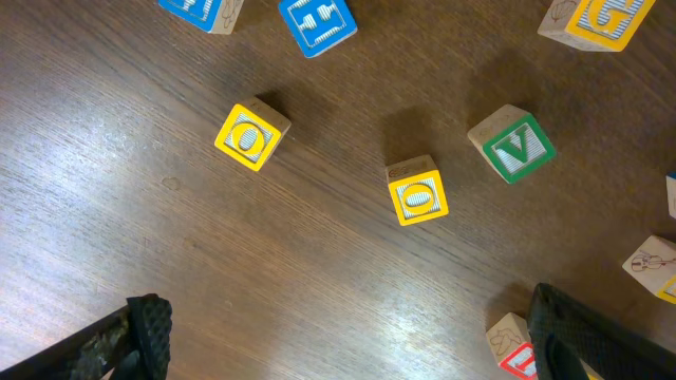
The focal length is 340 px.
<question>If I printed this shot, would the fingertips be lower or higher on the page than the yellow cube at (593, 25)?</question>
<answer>lower</answer>
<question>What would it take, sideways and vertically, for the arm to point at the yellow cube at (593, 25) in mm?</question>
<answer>right: 121 mm; up: 72 mm</answer>
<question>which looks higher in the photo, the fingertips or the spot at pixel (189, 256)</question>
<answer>the spot at pixel (189, 256)</answer>
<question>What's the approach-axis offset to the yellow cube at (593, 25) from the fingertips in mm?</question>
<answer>around 108 mm</answer>
